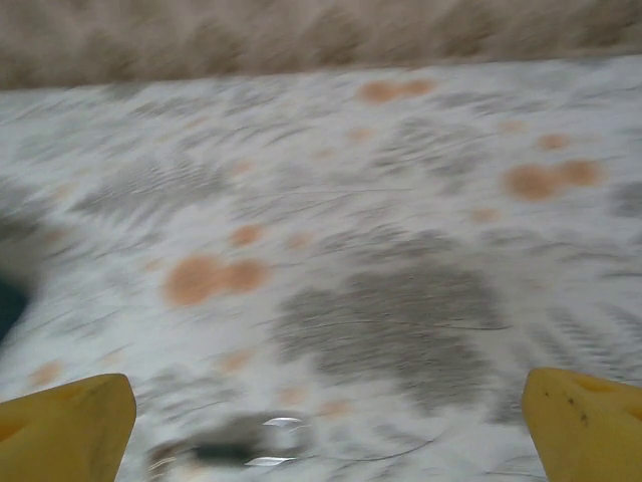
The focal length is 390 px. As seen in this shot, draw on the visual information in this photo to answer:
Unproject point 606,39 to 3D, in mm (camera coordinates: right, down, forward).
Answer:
(299, -213, 410)

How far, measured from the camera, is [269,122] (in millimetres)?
405

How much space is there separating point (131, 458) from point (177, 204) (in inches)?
8.06

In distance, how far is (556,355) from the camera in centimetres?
23.9

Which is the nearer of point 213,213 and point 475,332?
point 475,332

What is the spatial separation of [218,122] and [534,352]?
14.10 inches

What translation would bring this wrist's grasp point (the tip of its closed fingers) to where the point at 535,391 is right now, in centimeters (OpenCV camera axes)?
(4.7, -0.1, -0.4)

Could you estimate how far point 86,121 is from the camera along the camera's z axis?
451 mm

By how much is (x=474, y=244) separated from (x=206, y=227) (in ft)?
0.716

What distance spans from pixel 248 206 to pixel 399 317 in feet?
0.533

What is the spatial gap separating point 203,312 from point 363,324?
4.65 inches

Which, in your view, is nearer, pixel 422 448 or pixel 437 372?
pixel 422 448

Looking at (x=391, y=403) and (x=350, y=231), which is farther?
(x=350, y=231)

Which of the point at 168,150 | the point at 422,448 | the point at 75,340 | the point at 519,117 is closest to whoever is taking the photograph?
the point at 422,448

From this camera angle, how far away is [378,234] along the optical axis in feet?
1.010

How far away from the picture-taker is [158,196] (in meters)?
0.365

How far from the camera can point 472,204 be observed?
31.2 centimetres

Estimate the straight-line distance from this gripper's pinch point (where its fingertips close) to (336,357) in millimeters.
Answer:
168

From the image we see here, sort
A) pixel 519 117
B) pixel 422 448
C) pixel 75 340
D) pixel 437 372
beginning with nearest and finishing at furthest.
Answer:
pixel 422 448, pixel 437 372, pixel 75 340, pixel 519 117

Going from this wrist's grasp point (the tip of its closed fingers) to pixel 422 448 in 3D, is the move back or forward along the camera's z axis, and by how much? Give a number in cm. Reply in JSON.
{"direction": "forward", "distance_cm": 12.7}

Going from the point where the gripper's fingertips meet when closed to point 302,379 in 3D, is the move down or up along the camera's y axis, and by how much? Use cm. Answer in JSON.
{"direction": "down", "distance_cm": 5.3}

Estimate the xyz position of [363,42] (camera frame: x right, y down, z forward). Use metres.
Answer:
(0.044, -0.221, 0.436)

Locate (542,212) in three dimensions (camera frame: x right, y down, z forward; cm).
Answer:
(16.8, -2.2, 29.9)

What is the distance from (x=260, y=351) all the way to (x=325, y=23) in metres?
0.352

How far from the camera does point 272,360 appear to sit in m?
0.261

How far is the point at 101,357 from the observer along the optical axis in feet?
0.912

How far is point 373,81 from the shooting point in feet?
1.383
